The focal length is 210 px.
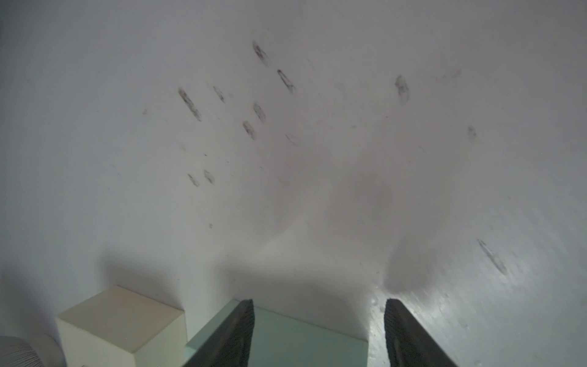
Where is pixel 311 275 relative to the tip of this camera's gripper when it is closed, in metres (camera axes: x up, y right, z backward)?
(0.006, 0.003, -0.017)

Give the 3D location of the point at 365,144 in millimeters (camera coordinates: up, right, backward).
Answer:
(17, 30, -91)

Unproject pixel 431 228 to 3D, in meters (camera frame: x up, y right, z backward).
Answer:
(-0.017, 0.057, -0.088)

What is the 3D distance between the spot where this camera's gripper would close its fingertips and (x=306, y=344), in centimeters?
3.2

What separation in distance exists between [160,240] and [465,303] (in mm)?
184

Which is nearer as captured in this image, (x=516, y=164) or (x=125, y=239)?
(x=516, y=164)

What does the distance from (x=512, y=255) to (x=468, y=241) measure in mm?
15

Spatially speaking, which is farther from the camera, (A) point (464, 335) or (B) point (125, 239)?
(B) point (125, 239)

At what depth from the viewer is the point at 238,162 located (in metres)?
0.114

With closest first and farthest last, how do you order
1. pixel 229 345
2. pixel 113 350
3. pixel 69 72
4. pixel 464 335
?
pixel 229 345
pixel 464 335
pixel 113 350
pixel 69 72

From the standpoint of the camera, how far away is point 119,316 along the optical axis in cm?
15.0

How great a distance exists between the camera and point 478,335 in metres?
0.090

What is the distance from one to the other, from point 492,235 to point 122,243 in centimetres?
23.6

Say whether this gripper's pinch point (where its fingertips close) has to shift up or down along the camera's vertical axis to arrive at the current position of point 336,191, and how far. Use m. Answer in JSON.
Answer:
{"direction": "up", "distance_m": 0.049}

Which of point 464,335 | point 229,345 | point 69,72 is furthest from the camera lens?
point 69,72

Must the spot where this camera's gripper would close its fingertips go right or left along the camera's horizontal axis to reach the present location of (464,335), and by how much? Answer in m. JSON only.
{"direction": "right", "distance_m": 0.070}

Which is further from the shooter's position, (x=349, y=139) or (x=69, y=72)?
(x=69, y=72)

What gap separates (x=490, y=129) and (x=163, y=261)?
0.201 metres

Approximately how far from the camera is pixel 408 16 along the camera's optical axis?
7.9 cm

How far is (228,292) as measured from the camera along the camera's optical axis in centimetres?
13.5

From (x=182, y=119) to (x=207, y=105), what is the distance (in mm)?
20

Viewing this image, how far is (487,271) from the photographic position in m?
0.084

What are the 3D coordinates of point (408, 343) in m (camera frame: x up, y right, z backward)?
(-0.048, 0.037, -0.068)

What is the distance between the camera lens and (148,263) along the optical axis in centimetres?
16.0

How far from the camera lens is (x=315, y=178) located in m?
0.101

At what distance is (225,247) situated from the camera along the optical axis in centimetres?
12.9

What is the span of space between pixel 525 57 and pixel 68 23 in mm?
255
